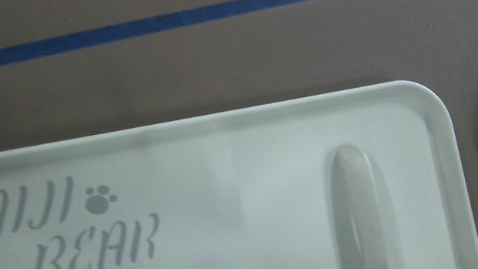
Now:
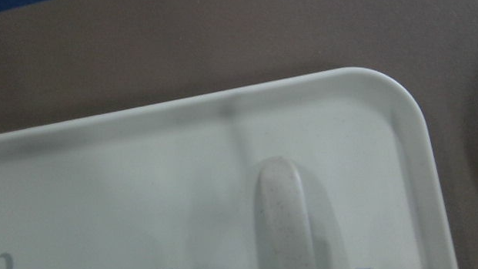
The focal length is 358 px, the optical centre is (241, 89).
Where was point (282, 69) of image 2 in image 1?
[349, 81]
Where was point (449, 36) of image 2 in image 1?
[462, 60]
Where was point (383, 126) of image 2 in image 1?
[419, 123]
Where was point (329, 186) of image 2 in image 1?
[383, 165]
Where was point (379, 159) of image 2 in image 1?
[417, 146]
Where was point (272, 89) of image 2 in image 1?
[344, 95]
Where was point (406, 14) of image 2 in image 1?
[432, 43]
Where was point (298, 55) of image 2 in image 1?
[359, 71]
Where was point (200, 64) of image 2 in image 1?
[292, 76]
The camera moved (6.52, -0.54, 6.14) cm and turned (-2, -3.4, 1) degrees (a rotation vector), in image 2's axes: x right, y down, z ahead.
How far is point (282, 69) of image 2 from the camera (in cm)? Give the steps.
Match in image 1: (349, 81)
Lens distortion: small
Corrected for the turn = (349, 81) rotated by (2, 3.4, -1) degrees = (373, 66)
Disparity in x = 373 − 282 = 91 px
Pixels from centre = 373 − 241 = 132 px
Depth = (focal length × move right − pixels from centre × move ahead) ÷ disparity = (358 × 6.52 − 132 × 6.14) ÷ 91 = (2334.16 − 810.48) ÷ 91 = 1523.68 ÷ 91 = 16.7 cm
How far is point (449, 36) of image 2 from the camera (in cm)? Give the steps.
Match in image 1: (462, 60)
Lens distortion: small
Corrected for the turn = (462, 60) rotated by (2, 3.4, -1) degrees = (493, 42)
Disparity in x = 493 − 449 = 44 px
Pixels from centre = 493 − 241 = 252 px
Depth = (focal length × move right − pixels from centre × move ahead) ÷ disparity = (358 × 6.52 − 252 × 6.14) ÷ 44 = (2334.16 − 1547.28) ÷ 44 = 786.88 ÷ 44 = 17.9 cm
